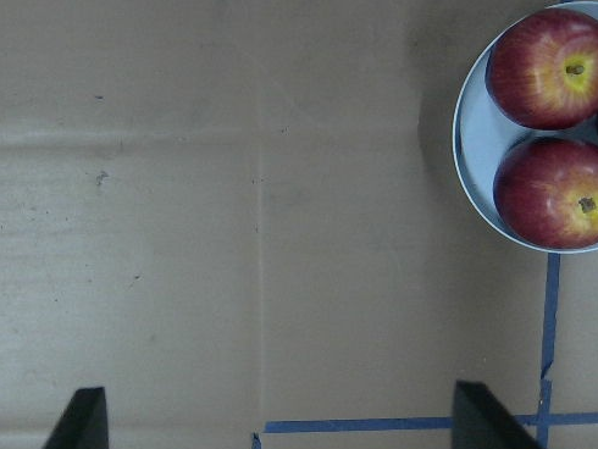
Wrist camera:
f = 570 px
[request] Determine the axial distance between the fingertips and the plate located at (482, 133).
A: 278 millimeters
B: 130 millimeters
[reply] A
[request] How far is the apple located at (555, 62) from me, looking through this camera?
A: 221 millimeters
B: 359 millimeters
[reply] B
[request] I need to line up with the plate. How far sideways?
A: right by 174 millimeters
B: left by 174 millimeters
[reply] A
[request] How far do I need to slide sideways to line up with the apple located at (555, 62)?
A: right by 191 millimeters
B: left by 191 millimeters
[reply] A
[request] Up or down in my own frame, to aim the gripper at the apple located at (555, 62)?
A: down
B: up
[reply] B
